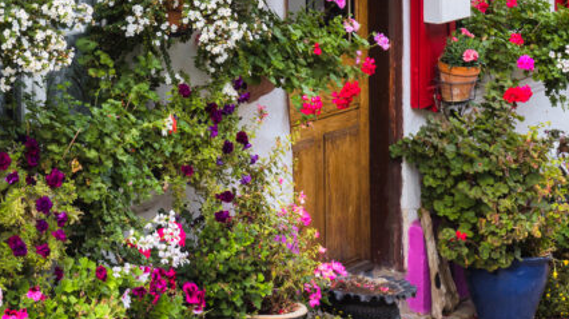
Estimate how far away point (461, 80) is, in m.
8.41
